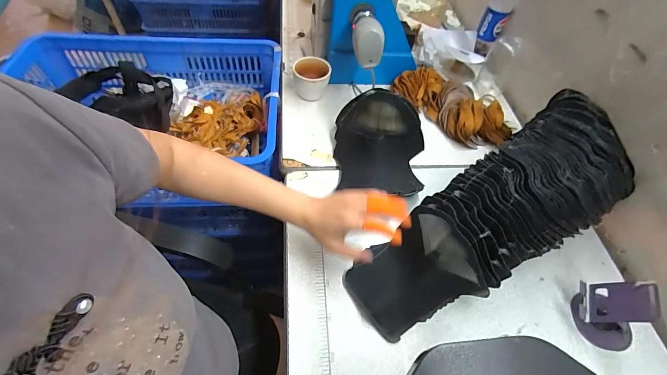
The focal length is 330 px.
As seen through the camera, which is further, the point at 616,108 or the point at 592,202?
the point at 616,108

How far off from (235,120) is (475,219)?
60.2cm

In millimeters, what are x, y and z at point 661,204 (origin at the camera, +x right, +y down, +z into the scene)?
(477, 25, 476)

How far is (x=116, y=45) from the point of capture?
0.79m

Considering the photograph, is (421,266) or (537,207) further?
(421,266)

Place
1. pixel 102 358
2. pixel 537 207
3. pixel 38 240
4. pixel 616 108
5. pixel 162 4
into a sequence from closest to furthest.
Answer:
pixel 38 240
pixel 102 358
pixel 537 207
pixel 616 108
pixel 162 4

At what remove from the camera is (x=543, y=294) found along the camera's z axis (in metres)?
0.51

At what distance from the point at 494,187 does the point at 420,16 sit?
0.78 meters

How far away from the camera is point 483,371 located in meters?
0.28

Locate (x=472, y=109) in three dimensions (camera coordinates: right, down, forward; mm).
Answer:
(281, -157, 663)

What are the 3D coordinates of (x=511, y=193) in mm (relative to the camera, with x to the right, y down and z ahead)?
(217, 8, 400)

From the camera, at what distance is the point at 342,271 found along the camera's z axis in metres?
0.50

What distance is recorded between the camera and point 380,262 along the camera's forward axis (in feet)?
1.61

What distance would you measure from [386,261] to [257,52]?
0.63 metres

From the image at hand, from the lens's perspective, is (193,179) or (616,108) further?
(616,108)

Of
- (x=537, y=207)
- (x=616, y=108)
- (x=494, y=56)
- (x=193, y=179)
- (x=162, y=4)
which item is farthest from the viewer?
(x=162, y=4)

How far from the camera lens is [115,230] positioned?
247 mm

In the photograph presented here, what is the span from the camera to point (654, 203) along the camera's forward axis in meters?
0.48

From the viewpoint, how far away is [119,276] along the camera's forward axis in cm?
24.5

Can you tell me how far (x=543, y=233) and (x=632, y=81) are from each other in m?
0.31

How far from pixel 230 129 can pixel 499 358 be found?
26.41 inches

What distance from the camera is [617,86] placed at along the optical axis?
529 mm

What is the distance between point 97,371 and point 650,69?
2.440 ft
